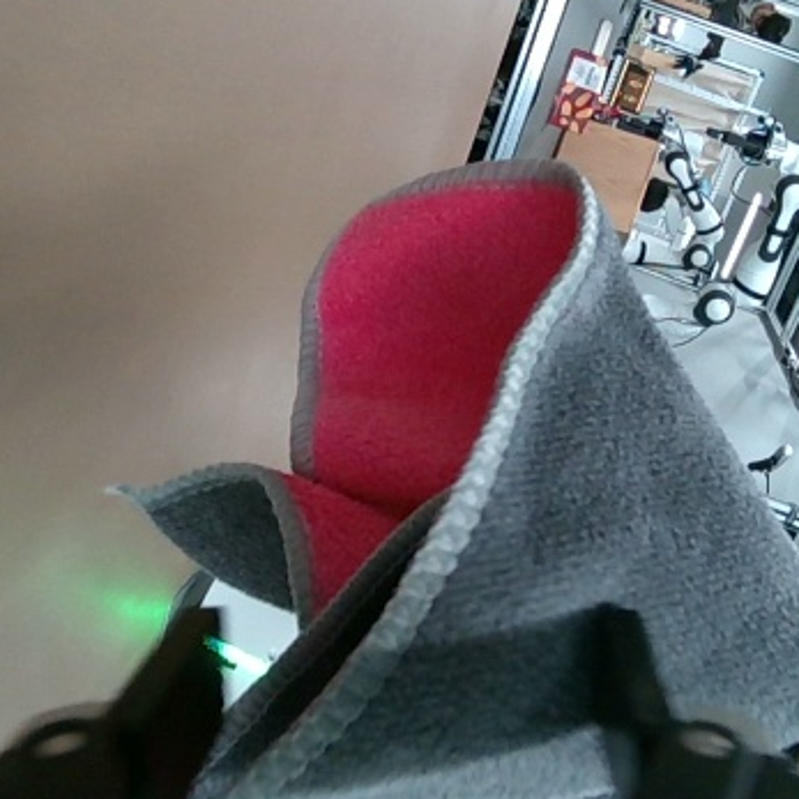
### How much must you move, and which ways, to put your fingers on the towel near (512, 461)?
right 1.7 cm, up 3.9 cm, back 1.5 cm

